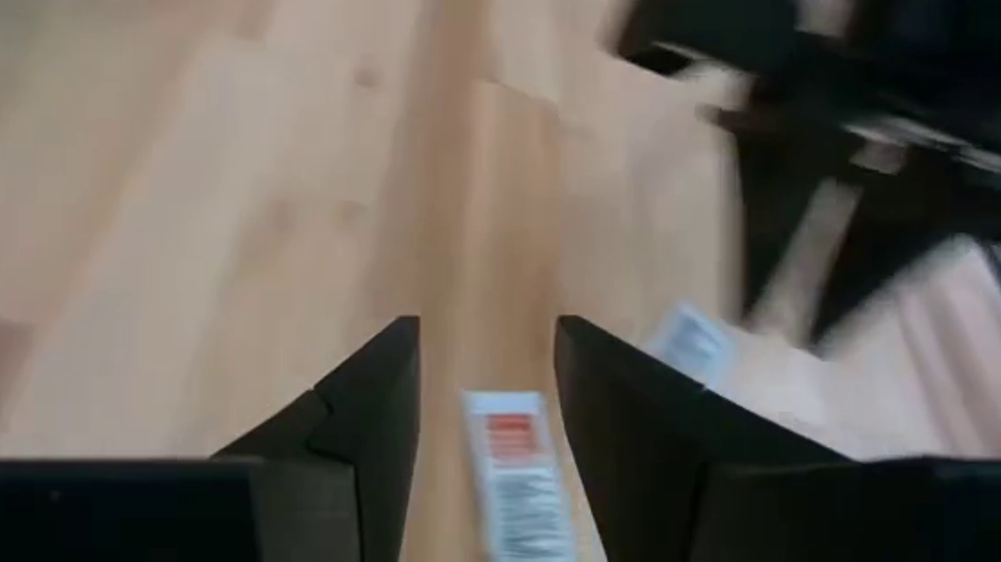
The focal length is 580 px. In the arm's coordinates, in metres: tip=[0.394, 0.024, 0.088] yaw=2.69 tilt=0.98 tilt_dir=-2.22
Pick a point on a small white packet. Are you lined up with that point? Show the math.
Small white packet: at (516, 464)
Where the gripper would land, going straight down: (385, 471)
Error right in the picture: about 0.047 m
Error up in the picture: about 0.006 m
Picture right, in the arm's axes = (cos(yaw), sin(yaw)) = (cos(2.69), sin(2.69)) = (-0.900, 0.436)
Picture up, in the arm's axes = (-sin(yaw), cos(yaw)) = (-0.436, -0.900)
Move = error right * picture right + error up * picture up = 0.047 * (-0.900, 0.436) + 0.006 * (-0.436, -0.900) = (-0.045, 0.015) m
Goal = tip + move = (0.394, 0.024) + (-0.045, 0.015) = (0.349, 0.039) m
Length of the move = sqrt((-0.045)^2 + 0.015^2) = 0.047 m
Lined up (within 0.02 m)? 0.047 >= 0.02, so no
